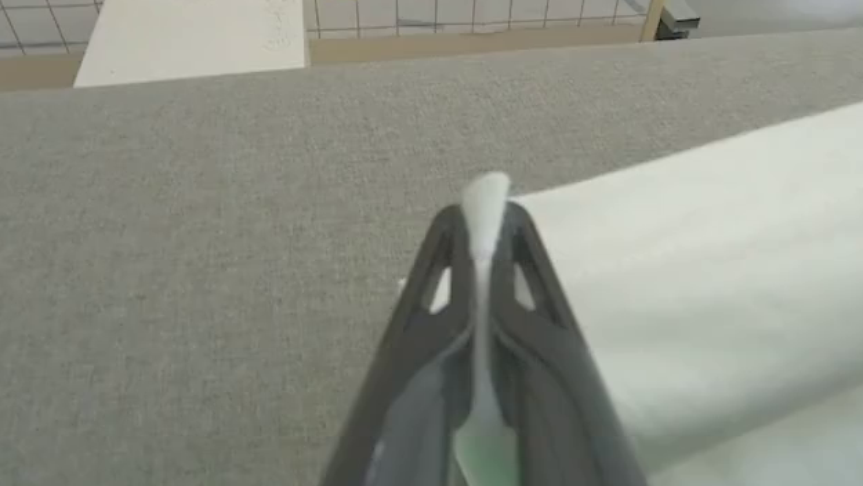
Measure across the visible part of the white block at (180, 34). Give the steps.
Actual span ≈ 22.7 cm
Edges: (89, 42), (304, 24)
Apparent span = √((304 − 89)² + (42 − 24)²) = 216 px
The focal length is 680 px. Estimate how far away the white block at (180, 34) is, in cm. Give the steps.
Distance = focal length × actual span ÷ apparent span = 680 × 22.7 ÷ 216 = 71.5 cm
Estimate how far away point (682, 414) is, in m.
0.193
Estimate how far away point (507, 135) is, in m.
0.301
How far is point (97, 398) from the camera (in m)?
0.201
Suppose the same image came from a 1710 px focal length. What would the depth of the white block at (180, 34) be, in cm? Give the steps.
Distance = focal length × actual span ÷ apparent span = 1710 × 22.7 ÷ 216 = 179.7 cm
